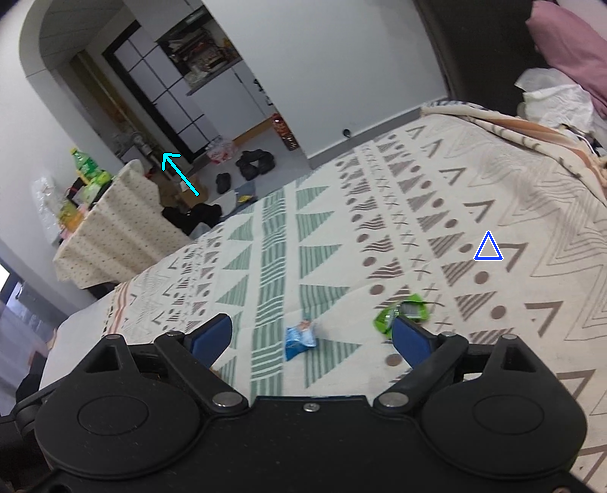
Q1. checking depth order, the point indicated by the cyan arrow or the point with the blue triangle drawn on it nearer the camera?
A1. the point with the blue triangle drawn on it

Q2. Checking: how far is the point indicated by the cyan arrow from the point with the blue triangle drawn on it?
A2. 343.3 cm

